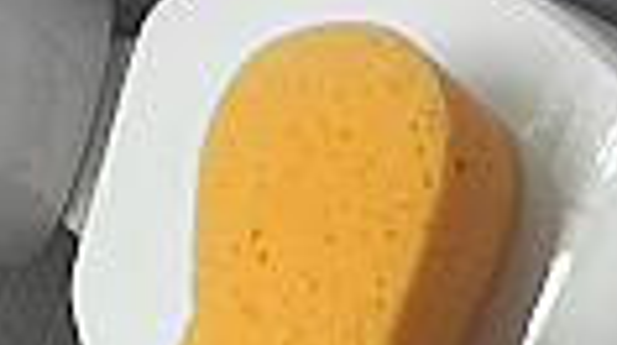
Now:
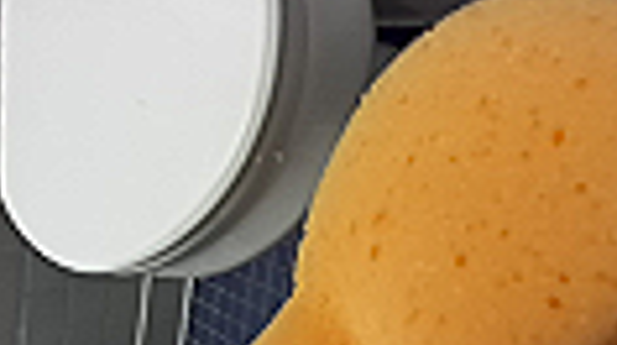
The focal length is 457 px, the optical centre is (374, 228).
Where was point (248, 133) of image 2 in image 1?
out of view
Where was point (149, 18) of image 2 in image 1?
hidden
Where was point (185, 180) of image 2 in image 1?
out of view
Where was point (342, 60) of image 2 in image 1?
out of view
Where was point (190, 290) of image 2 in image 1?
hidden
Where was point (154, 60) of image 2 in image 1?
hidden
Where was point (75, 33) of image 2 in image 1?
hidden
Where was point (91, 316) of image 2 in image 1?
out of view
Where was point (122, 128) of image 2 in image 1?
out of view
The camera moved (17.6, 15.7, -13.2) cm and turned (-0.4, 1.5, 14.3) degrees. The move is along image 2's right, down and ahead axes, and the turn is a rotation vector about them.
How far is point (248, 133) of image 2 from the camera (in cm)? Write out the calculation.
In image 1: out of view, so can't triangulate
Depth by eye ≈ 27.4 cm
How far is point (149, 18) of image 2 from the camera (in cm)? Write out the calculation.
In image 1: hidden, so can't triangulate
Depth by eye ≈ 32.2 cm
